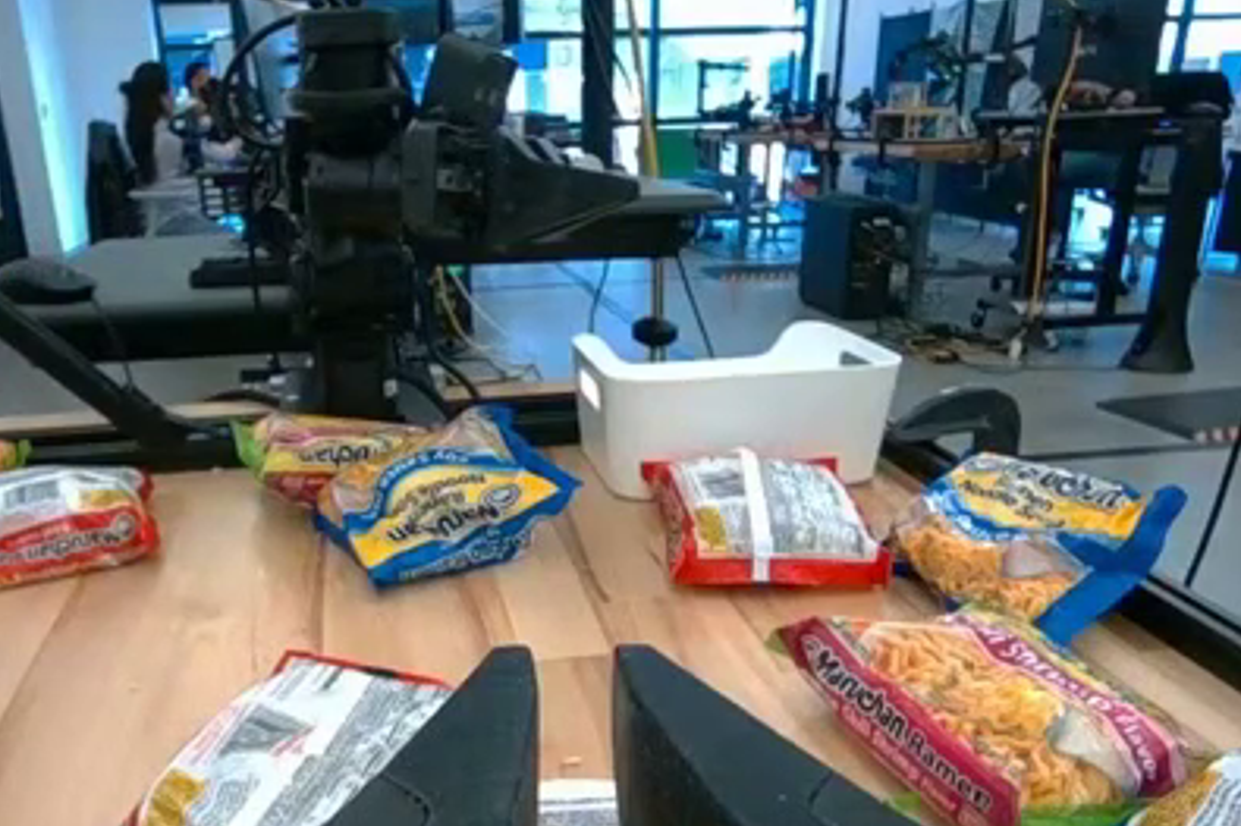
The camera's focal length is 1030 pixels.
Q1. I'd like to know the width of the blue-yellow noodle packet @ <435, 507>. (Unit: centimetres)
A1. 7.6 centimetres

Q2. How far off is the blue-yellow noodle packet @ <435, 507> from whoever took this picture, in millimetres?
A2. 534 millimetres

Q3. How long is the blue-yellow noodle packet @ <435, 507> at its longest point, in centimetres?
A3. 11.5 centimetres

